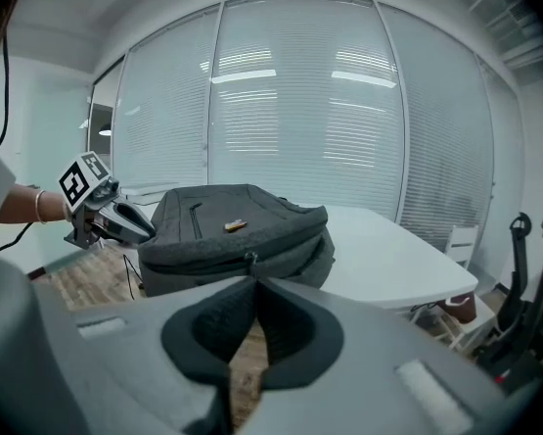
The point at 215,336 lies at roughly 66 millimetres from the camera.
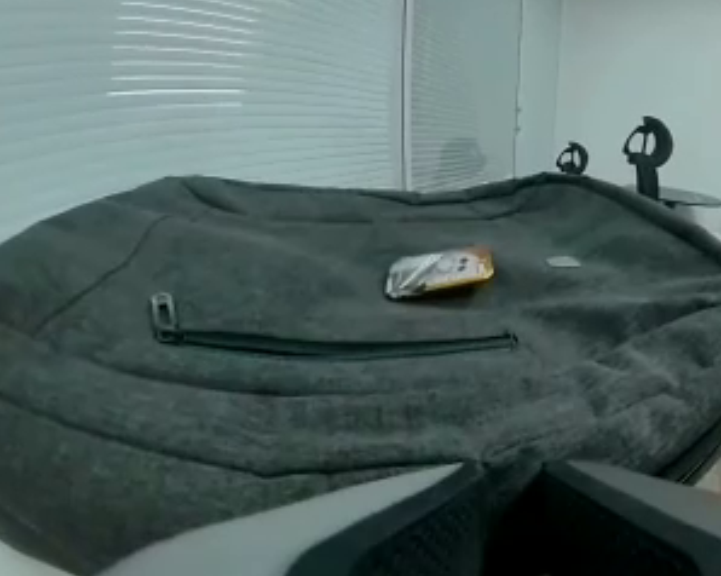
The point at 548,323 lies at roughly 179 millimetres from the camera.
